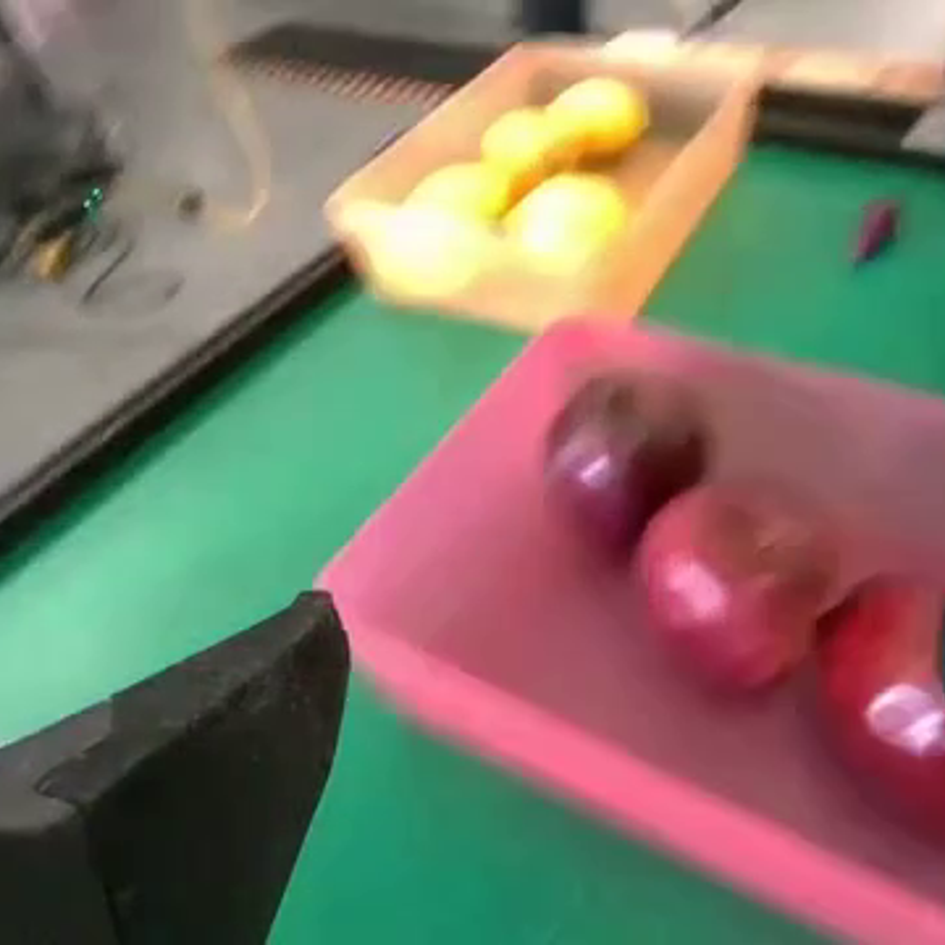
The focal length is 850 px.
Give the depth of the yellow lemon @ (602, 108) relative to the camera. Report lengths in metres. The yellow lemon @ (602, 108) has a depth from the camera of 0.603m.
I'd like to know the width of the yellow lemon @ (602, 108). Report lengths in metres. In reality, the yellow lemon @ (602, 108) is 0.060m wide.
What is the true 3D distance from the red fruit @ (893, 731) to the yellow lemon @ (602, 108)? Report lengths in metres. The distance from the red fruit @ (893, 731) to the yellow lemon @ (602, 108) is 0.496m.
